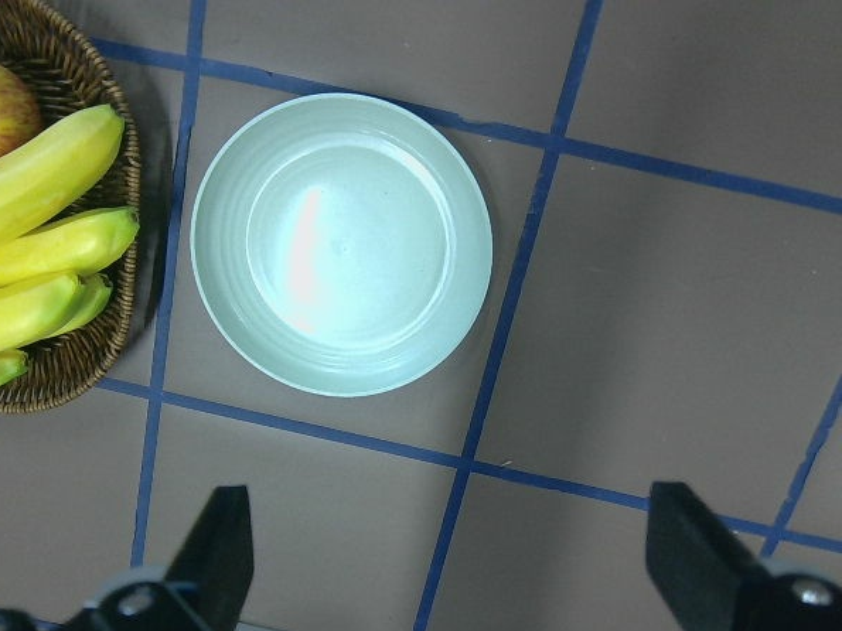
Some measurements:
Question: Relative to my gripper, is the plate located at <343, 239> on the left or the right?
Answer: left

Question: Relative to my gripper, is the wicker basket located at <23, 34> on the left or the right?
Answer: left

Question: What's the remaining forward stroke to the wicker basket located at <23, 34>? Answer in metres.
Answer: 0.285 m

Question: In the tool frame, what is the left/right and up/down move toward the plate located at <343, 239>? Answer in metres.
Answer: left 0.057 m; up 0.044 m

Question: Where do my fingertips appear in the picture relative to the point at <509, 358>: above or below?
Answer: below

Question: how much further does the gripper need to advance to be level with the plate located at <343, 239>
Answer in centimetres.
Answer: 29.8 cm

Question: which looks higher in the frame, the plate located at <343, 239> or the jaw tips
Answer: the plate located at <343, 239>

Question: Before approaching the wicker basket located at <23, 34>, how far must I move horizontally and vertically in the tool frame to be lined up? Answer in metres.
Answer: left 0.252 m; up 0.171 m

